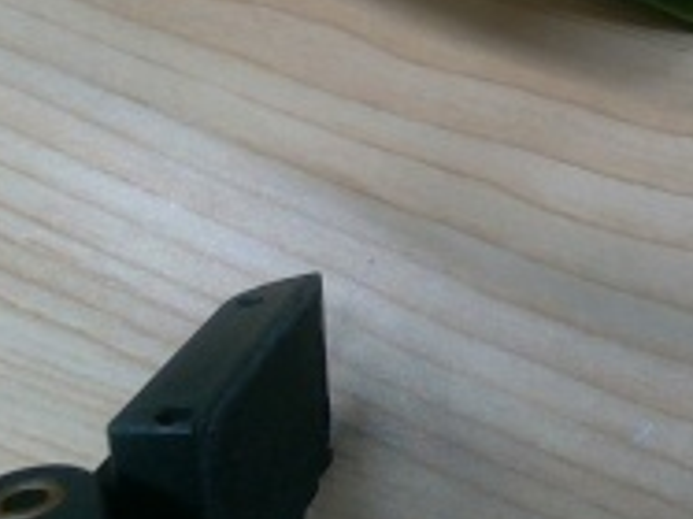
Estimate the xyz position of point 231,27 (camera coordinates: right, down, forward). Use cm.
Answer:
(-1.9, -4.1, 15.2)

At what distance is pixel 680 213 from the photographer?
0.384ft

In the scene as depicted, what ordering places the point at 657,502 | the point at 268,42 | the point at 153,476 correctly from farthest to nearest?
the point at 268,42 → the point at 657,502 → the point at 153,476

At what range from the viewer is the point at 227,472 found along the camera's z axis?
0.070 m

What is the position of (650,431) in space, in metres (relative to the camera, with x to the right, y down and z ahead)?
(0.040, 0.023, 0.100)

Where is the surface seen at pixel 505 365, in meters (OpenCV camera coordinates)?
(0.022, 0.015, 0.109)

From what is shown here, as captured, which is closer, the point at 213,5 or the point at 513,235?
the point at 513,235

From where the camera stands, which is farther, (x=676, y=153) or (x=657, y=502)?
(x=676, y=153)

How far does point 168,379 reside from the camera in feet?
0.244

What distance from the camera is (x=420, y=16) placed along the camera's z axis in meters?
0.147

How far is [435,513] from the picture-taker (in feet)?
0.329

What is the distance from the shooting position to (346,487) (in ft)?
0.343

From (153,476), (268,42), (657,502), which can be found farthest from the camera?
(268,42)

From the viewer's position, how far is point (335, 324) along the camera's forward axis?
118mm

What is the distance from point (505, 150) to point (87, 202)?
6.6 cm

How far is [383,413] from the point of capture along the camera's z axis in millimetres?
109

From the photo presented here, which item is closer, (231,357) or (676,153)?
(231,357)

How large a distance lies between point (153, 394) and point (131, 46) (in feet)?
0.319

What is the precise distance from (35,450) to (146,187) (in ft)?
0.142

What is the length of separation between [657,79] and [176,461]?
0.340 ft

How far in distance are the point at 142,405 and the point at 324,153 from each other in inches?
2.79

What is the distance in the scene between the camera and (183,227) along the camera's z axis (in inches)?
5.12

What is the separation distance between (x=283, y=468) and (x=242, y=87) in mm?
81
